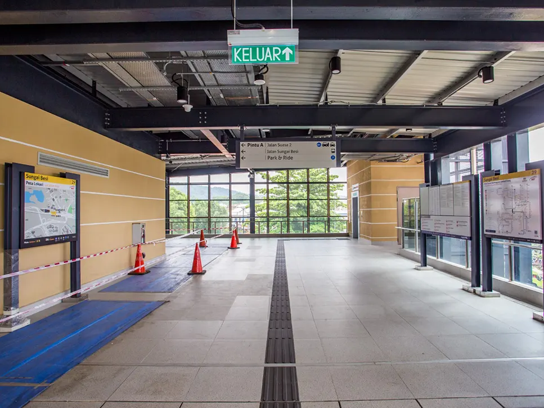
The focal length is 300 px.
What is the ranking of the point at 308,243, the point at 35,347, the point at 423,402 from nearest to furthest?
the point at 423,402 → the point at 35,347 → the point at 308,243

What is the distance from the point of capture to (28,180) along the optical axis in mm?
4098

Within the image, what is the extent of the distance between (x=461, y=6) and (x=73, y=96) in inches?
223

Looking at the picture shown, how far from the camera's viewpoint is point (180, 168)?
657 inches

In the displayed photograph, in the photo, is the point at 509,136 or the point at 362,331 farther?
the point at 509,136

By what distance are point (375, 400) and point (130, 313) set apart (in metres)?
3.48

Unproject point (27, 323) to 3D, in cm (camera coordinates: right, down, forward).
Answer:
(-312, 153, 394)

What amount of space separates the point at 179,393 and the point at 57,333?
7.14 ft

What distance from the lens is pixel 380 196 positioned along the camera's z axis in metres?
12.6

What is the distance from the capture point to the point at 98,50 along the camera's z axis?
3203mm

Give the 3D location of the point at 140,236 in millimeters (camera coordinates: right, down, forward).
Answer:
(-3134, 784, 7265)

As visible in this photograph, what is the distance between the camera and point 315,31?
2.96 m

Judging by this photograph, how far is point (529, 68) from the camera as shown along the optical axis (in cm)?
396

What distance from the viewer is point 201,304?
4696 millimetres

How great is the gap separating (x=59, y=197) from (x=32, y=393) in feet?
9.77

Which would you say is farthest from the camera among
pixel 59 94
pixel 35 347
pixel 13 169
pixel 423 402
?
pixel 59 94

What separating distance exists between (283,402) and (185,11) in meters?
3.36

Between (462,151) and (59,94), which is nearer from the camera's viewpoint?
(59,94)

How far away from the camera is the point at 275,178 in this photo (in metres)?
17.5

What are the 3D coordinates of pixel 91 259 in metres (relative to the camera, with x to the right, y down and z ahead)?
(-3.34, 1.03, 5.67)

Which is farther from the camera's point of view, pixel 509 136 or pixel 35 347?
pixel 509 136

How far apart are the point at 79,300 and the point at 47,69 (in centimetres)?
359

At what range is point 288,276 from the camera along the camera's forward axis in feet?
21.7
